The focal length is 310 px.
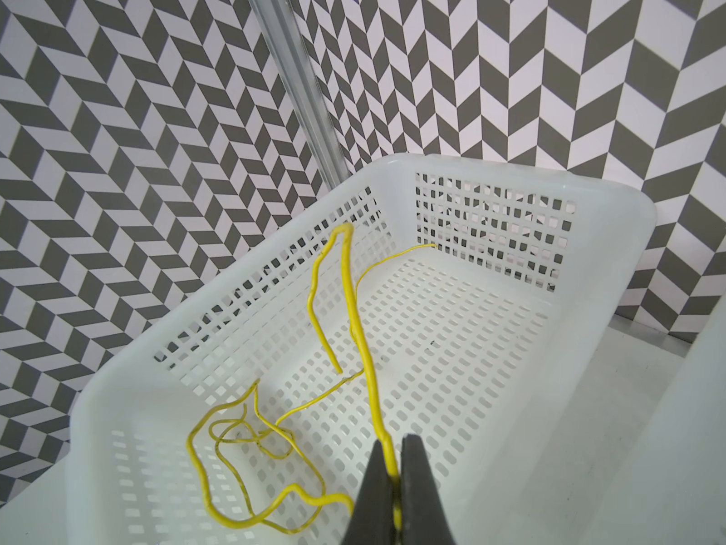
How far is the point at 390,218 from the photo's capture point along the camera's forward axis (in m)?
0.360

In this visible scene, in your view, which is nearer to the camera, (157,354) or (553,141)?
(553,141)

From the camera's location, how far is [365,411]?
274mm

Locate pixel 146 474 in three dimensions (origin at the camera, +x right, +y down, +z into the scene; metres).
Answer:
(-0.138, 0.121, 0.199)

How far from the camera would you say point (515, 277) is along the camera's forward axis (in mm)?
296

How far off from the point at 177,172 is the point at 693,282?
49.8 centimetres

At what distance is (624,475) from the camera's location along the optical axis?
3.91 inches

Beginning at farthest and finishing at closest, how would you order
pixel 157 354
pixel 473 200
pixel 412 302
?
pixel 412 302 > pixel 473 200 > pixel 157 354

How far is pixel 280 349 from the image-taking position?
324mm

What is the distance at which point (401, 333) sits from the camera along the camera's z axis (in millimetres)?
321

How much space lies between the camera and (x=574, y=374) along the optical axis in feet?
0.418

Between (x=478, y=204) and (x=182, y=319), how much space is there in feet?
0.919

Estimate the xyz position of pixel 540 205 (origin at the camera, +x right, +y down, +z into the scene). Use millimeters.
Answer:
(146, -52, 242)

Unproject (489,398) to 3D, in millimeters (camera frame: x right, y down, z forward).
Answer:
(105, 98, 242)

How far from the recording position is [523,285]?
291 millimetres

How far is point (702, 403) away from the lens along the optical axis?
10.0cm

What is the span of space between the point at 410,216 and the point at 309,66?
0.738 ft

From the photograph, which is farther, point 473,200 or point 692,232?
point 473,200

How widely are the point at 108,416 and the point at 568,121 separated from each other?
0.373 m

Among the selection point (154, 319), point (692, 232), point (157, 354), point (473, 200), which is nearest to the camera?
point (692, 232)

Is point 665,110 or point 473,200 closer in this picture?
point 665,110

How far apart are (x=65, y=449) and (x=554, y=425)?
0.550 meters

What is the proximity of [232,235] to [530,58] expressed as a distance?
0.383 m
